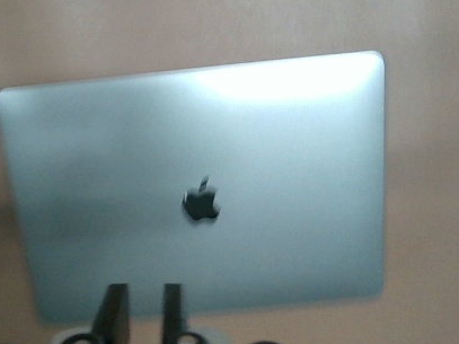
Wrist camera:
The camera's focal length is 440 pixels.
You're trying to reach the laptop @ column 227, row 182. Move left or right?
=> right
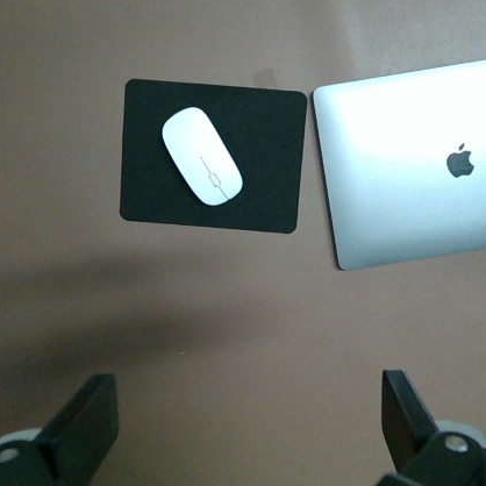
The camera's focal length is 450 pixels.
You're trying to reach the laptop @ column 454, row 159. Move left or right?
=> right
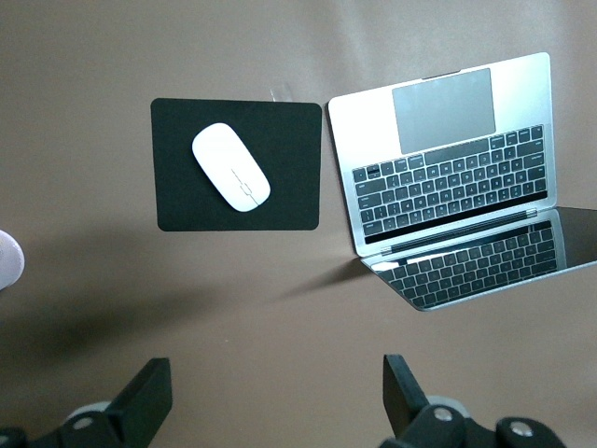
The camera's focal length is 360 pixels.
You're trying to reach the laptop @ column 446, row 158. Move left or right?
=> right
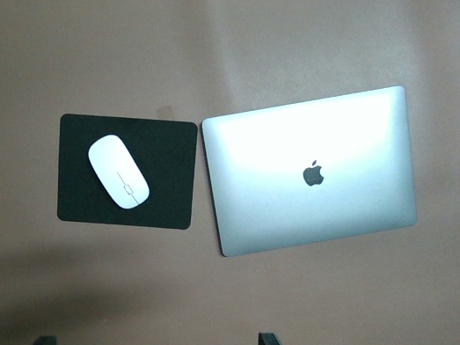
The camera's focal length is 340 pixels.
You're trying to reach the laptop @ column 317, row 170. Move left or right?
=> right
